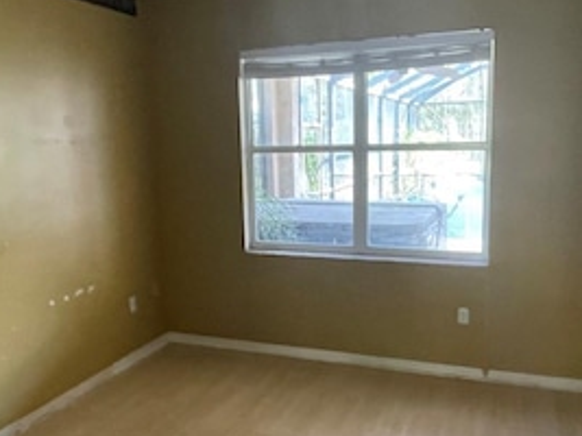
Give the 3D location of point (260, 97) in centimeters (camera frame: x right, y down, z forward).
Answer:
(-21, -82, 383)

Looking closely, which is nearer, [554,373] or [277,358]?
[554,373]

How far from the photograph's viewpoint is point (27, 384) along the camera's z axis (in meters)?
2.97

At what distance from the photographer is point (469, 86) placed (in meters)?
3.32

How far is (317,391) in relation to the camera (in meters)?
3.31

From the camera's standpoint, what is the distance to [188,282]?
13.4 ft

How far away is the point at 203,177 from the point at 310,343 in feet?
4.54

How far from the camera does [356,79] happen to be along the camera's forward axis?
11.6 ft

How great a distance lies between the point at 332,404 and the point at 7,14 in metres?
2.70

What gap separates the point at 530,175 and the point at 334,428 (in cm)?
178

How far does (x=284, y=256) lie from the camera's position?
12.5ft

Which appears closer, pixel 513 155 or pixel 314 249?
pixel 513 155

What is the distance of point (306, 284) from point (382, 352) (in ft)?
2.21

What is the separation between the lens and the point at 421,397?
3185 millimetres

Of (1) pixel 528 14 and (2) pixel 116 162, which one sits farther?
(2) pixel 116 162

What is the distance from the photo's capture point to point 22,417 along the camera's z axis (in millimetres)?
2932

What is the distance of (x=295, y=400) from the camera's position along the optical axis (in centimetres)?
320

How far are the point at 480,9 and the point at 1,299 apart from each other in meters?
3.01

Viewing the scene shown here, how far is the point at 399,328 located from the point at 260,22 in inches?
85.3

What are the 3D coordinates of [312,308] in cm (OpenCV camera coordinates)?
(15, 63, 377)

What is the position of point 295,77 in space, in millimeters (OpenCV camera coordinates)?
(26, -924, 3721)
